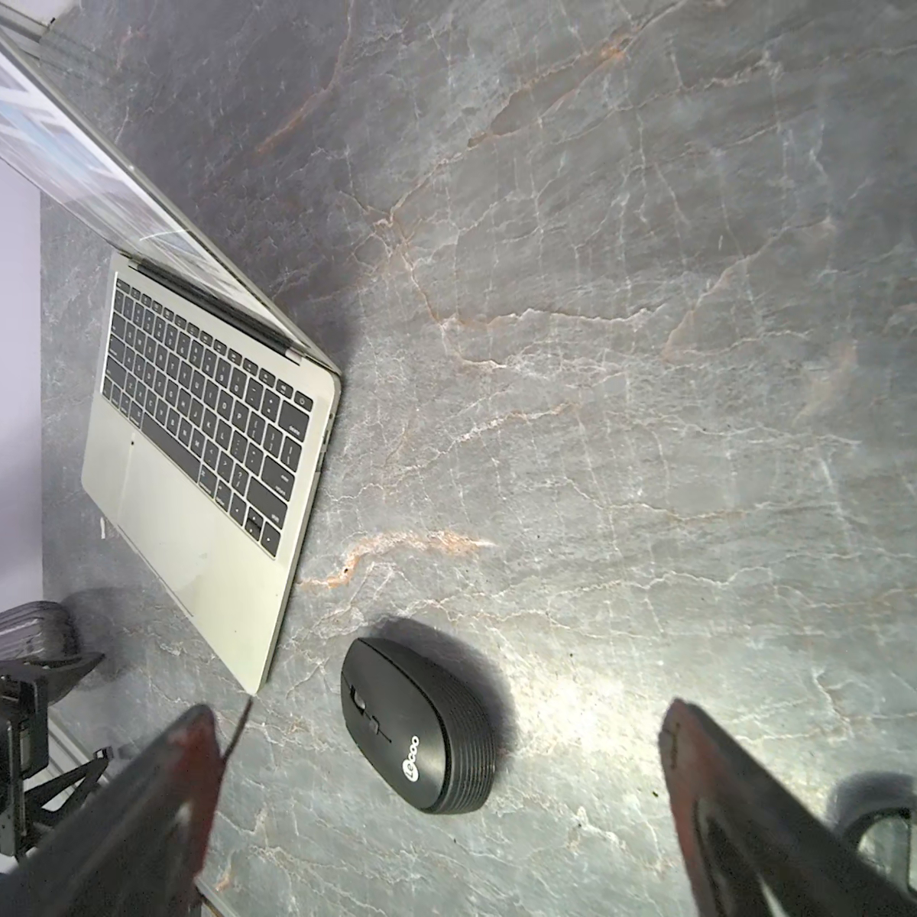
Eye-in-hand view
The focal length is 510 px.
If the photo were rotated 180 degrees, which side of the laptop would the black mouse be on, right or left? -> Left
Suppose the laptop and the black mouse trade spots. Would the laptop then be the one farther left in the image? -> No
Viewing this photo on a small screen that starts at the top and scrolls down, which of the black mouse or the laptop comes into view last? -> The black mouse
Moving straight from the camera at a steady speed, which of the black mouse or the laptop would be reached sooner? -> The black mouse
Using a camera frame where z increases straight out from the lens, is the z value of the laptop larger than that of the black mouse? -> Yes
